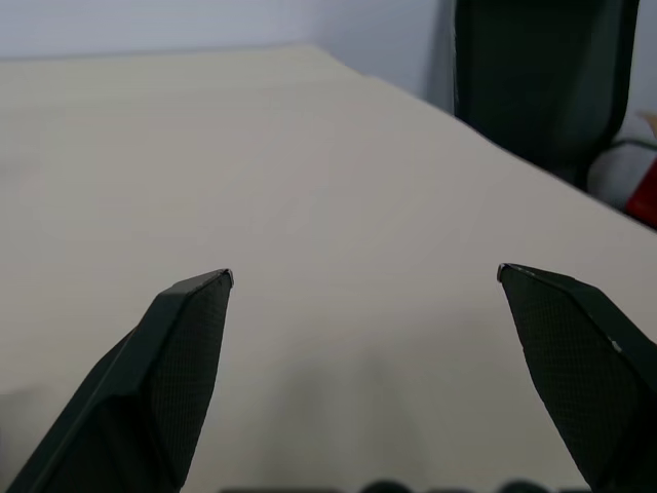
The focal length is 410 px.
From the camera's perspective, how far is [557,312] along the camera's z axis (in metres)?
0.08

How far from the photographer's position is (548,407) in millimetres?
83

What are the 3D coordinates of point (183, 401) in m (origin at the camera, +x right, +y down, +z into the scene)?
(-0.025, 0.028, 0.072)

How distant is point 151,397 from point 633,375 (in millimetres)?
74

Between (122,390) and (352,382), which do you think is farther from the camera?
(352,382)

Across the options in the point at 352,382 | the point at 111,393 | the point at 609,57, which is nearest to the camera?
the point at 111,393

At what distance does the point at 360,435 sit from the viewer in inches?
5.35

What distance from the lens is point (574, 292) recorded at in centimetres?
7.6

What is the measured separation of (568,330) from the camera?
0.08 meters

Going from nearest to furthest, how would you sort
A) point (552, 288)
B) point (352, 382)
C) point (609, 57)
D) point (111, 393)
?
point (111, 393) < point (552, 288) < point (352, 382) < point (609, 57)

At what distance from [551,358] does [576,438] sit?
1.5 centimetres

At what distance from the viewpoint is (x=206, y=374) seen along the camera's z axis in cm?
8.5

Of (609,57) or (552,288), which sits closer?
(552,288)

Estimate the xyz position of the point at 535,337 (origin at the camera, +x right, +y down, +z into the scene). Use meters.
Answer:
(0.046, 0.020, 0.088)

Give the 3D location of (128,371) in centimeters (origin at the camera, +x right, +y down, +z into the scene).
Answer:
(-3.0, 1.9, 6.1)

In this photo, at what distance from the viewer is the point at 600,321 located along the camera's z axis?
0.07 metres

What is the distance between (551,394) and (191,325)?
0.239 ft

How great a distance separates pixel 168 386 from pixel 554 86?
3.229 feet

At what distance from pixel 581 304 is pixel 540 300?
0.01 meters

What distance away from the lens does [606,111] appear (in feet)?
2.80

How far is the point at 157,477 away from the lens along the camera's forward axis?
0.222 feet

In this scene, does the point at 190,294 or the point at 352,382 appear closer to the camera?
the point at 190,294
